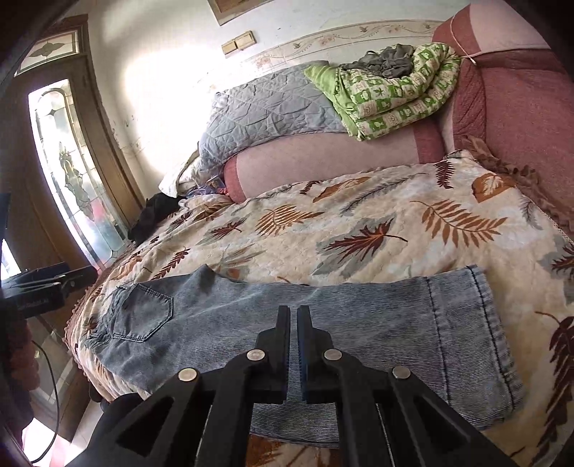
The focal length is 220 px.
Relative to the camera, the point at (246, 254) sits at a depth of 42.8 centimetres.
The range from the camera to the point at (377, 80) is 41.3 centimetres.
Along the camera's viewing axis, the point at (434, 176) is 43.1 centimetres out.
Of the point at (464, 166) and the point at (405, 312), the more distant from the viewpoint is the point at (464, 166).
